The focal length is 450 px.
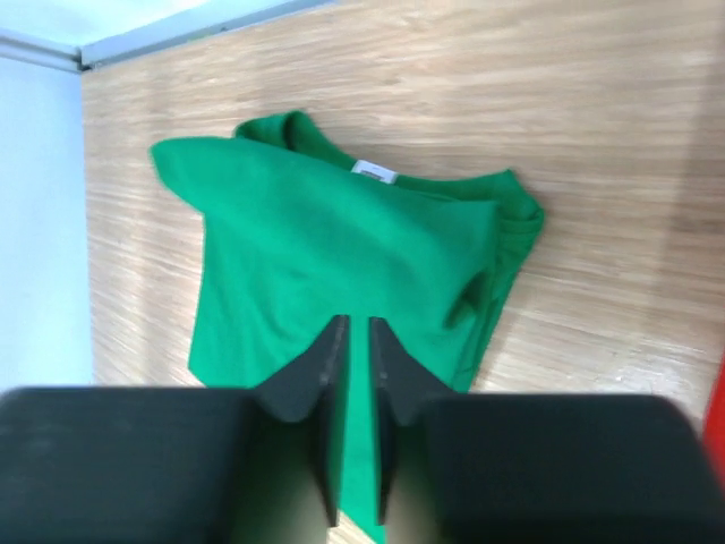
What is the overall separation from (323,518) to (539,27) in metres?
0.219

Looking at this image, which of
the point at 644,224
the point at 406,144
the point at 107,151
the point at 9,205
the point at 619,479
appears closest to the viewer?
the point at 619,479

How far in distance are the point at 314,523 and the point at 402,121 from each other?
0.738 feet

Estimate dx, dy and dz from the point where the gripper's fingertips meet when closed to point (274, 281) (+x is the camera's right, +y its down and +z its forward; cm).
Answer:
(-5.9, -1.1, 15.6)

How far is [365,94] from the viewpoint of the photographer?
10.72 inches

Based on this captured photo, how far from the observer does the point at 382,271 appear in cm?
20.7

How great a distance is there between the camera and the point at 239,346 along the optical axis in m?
0.344

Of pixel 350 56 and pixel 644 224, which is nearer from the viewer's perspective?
pixel 644 224

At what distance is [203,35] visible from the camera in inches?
14.82

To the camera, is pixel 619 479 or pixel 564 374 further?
pixel 564 374

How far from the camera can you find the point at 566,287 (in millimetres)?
208

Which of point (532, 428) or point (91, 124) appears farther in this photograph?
point (91, 124)

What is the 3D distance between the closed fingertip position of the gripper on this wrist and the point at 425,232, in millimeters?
63

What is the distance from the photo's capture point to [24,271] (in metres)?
0.609

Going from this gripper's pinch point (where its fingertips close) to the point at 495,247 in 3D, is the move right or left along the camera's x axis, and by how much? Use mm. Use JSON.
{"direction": "right", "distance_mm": 60}

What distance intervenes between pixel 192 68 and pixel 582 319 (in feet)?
1.235

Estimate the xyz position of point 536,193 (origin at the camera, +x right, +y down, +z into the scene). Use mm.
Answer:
(83, -38, 213)

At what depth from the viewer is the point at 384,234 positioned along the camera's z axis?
0.671ft

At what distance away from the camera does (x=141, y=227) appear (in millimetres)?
487

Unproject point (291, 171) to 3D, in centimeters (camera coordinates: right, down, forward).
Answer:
(-3.9, -5.3, 23.7)

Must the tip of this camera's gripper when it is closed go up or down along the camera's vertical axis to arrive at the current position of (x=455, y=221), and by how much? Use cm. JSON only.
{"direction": "up", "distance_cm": 4.0}

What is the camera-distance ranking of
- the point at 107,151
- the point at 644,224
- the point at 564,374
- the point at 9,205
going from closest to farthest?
the point at 644,224 → the point at 564,374 → the point at 107,151 → the point at 9,205

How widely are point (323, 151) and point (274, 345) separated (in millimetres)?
136

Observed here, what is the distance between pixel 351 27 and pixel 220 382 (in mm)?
282

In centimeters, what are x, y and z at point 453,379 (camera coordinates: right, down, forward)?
(4.6, 5.6, 22.9)

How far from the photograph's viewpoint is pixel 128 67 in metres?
0.472

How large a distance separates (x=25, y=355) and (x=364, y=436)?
605 millimetres
